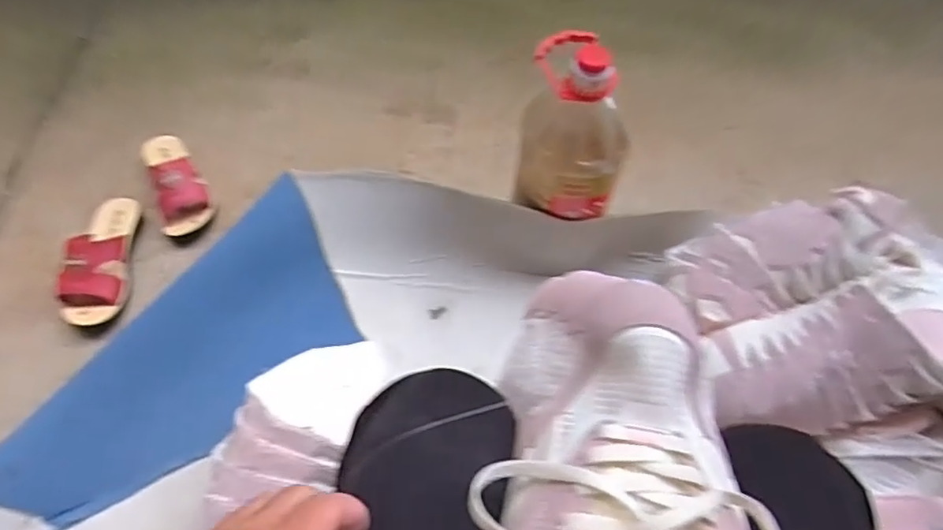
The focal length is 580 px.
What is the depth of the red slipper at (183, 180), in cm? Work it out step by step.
Edges: (163, 135), (191, 234)
Physical size across the line of sight ~ 17.4 cm
Size in pixels = sqrt((191 - 163)**2 + (234 - 135)**2) = 103 px
Distance from the camera = focal length * physical size / size in pixels = 580 * 17.4 / 103 = 98.0 cm
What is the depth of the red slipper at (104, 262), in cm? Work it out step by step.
Edges: (107, 200), (87, 327)
Physical size across the line of sight ~ 19.4 cm
Size in pixels = sqrt((107 - 87)**2 + (327 - 200)**2) = 129 px
Distance from the camera = focal length * physical size / size in pixels = 580 * 19.4 / 129 = 87.2 cm
